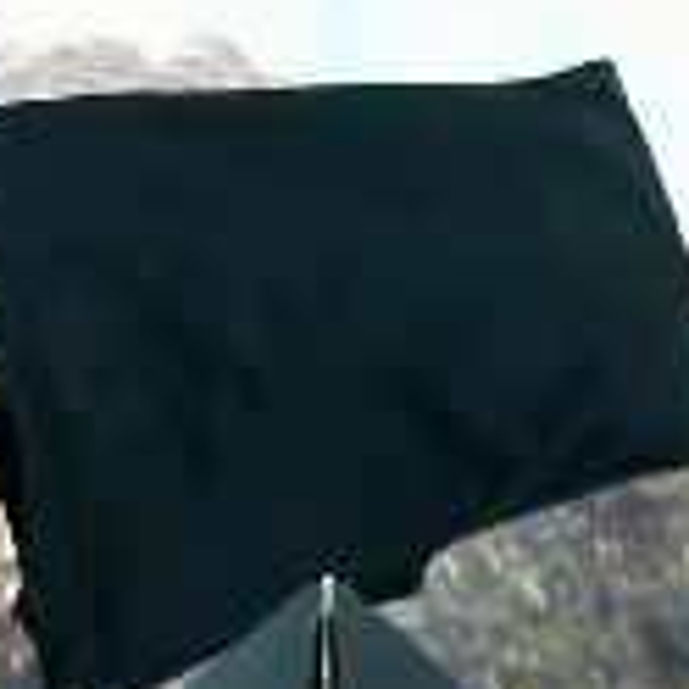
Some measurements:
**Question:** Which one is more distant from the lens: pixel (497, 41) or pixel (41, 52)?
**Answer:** pixel (497, 41)

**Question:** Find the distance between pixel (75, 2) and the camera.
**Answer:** 20.4 inches

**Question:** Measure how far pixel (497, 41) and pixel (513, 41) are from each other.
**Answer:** 0.4 inches

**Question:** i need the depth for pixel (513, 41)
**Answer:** 24.1 inches

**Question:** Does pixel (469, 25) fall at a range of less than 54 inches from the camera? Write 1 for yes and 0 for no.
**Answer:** 1

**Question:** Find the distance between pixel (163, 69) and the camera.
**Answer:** 20.4 inches

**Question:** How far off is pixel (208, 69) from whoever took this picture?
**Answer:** 20.8 inches

